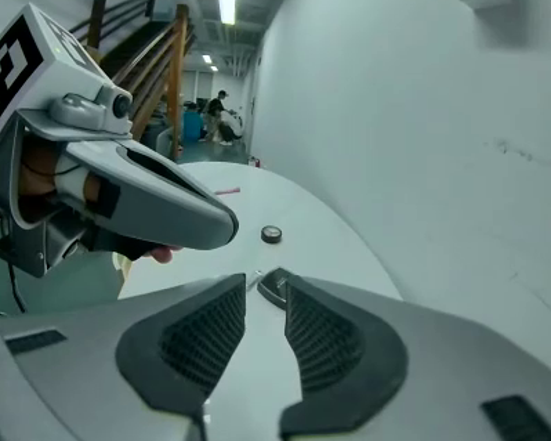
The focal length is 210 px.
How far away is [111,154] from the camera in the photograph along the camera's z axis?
0.097m

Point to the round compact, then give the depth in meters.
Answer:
(272, 235), 0.492 meters

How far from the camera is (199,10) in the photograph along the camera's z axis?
84.39 inches

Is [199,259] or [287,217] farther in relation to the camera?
[287,217]

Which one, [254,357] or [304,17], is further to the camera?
[304,17]

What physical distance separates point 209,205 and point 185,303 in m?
0.060

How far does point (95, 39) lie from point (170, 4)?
101.69 inches

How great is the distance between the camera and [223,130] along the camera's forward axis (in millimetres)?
4517

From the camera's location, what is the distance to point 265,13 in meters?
2.310

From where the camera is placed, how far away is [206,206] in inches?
4.69

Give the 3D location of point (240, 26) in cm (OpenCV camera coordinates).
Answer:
(-59.3, -327.2, 260.8)

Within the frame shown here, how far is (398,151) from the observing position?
0.416 m

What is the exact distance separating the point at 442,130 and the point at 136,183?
452mm

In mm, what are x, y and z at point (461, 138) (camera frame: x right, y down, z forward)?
(316, -120, 266)

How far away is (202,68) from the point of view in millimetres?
3937

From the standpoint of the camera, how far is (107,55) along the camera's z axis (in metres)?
2.140

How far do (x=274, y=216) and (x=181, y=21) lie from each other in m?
3.236

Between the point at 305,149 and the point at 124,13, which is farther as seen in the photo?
the point at 124,13
